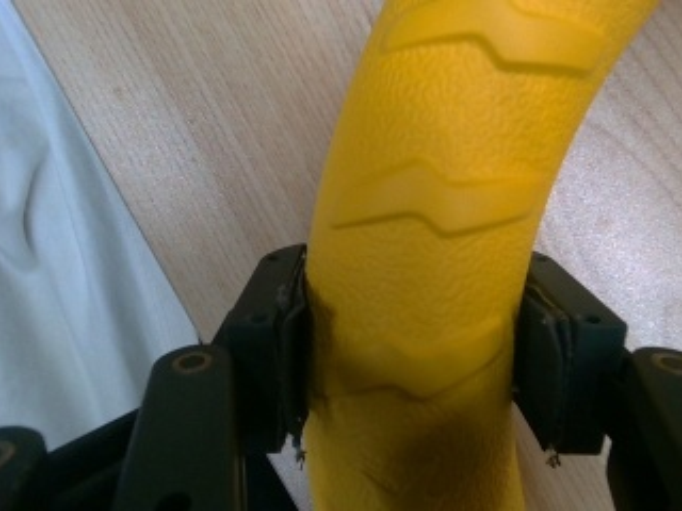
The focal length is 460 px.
how far away is pixel [631, 305] from the camera in this shot
Give it in centimetres.
10.4

How far does the camera sit from pixel [518, 111]? Give it in centimetres.
6.1

Estimate the distance that separates pixel [631, 305] and pixel [631, 405]. Give it in centimetres.
5.1

